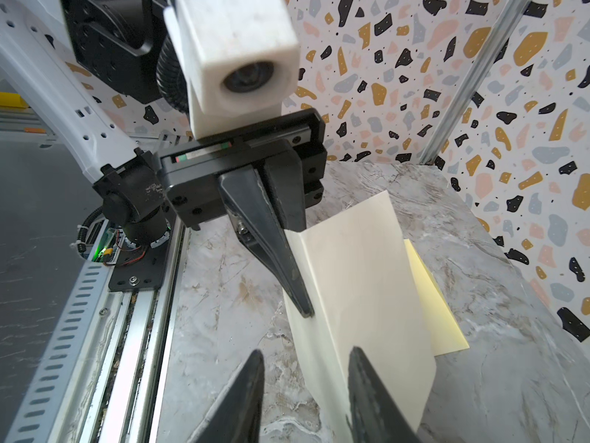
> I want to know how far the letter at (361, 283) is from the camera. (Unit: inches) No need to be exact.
5 in
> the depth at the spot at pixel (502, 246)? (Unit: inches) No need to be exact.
24 in
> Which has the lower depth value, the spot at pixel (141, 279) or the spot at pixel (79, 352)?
the spot at pixel (79, 352)
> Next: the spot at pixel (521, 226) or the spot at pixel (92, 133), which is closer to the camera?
the spot at pixel (92, 133)
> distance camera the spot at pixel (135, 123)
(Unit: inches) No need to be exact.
25 in
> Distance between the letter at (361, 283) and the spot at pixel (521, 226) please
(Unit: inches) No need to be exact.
26 in
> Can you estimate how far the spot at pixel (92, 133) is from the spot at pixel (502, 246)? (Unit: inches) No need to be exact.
33 in
